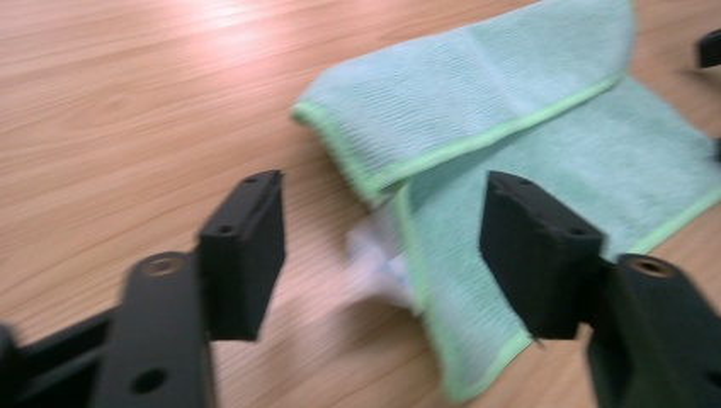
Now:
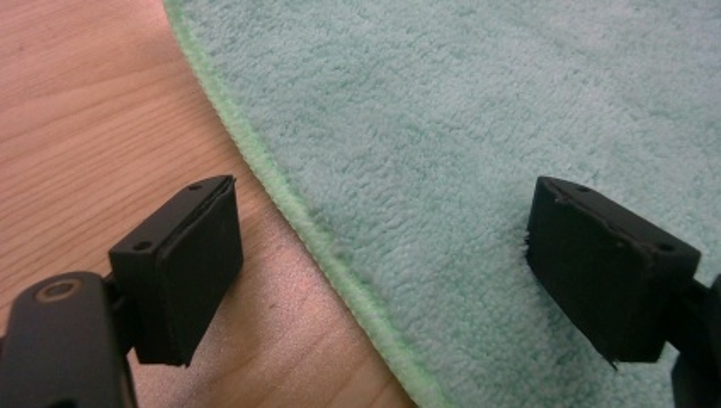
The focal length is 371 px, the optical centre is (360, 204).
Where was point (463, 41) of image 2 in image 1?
[572, 144]
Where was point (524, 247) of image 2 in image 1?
moved
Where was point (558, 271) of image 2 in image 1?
on the gripper
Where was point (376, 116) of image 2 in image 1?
hidden
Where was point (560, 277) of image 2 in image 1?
on the gripper
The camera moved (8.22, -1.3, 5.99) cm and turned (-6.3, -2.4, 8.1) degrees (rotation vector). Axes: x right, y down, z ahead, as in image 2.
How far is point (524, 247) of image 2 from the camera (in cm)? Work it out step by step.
Match in image 1: it moved, so can't triangulate
Depth ≈ 9.1 cm
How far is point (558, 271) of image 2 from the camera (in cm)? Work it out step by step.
Match in image 1: it moves with the camera, so can't triangulate
Depth ≈ 7.9 cm
